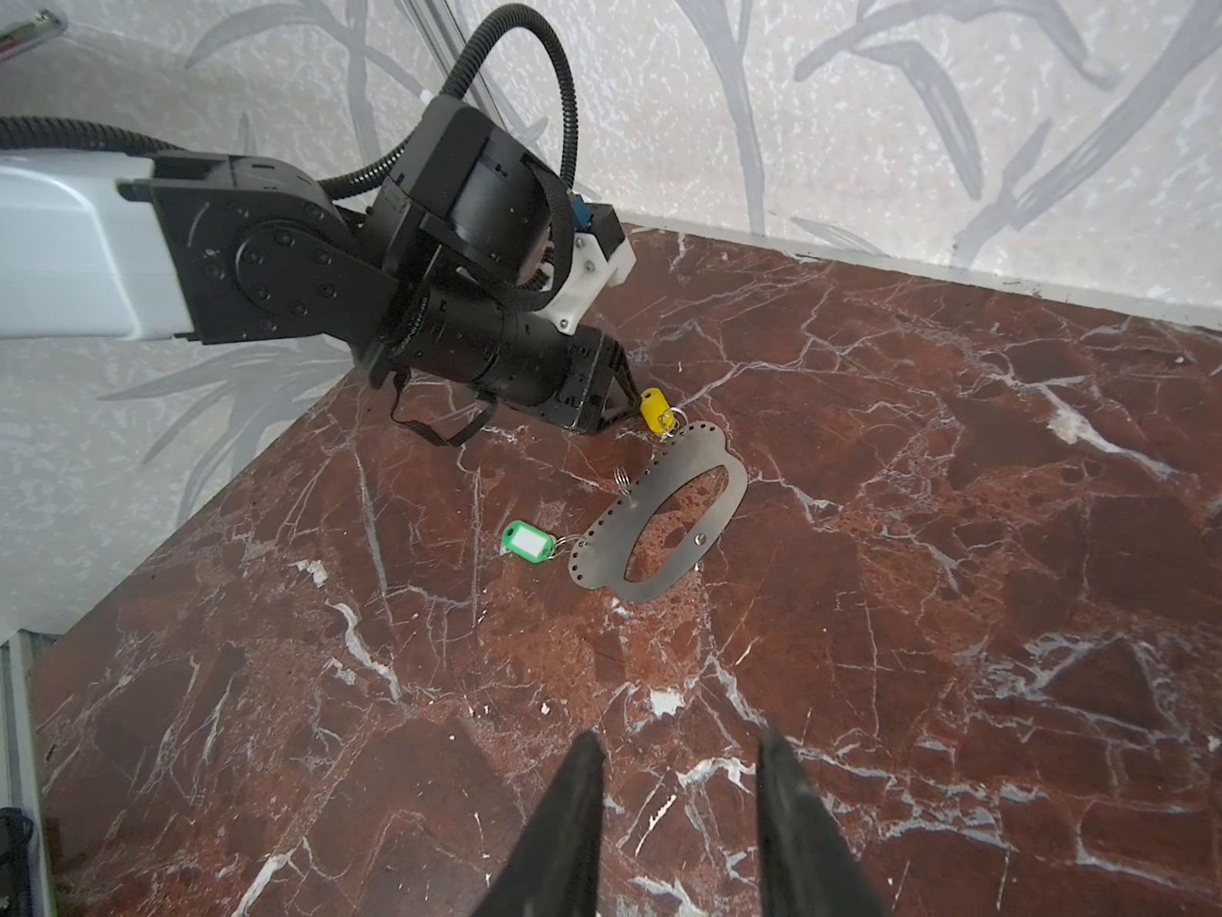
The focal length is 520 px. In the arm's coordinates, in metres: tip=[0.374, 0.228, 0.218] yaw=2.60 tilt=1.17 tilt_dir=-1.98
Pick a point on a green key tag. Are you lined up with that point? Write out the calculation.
Green key tag: pixel (529, 541)
Spot straight below the gripper: (796, 850)
Error right in the picture ≈ -0.171 m
Error up in the picture ≈ 0.185 m
Picture right, in the arm's axes = (cos(yaw), sin(yaw)) = (cos(2.60), sin(2.60)) = (-0.857, 0.516)
Picture up, in the arm's axes = (-sin(yaw), cos(yaw)) = (-0.516, -0.857)
Move = error right × picture right + error up × picture up = -0.171 × (-0.857, 0.516) + 0.185 × (-0.516, -0.857) = (0.051, -0.247) m
New position = tip + move = (0.374, 0.228) + (0.051, -0.247) = (0.425, -0.019) m
Length of the move = √(0.051² + (-0.247)²) = 0.252 m
Lined up (within 0.02 m)? 0.252 ≥ 0.02, so no
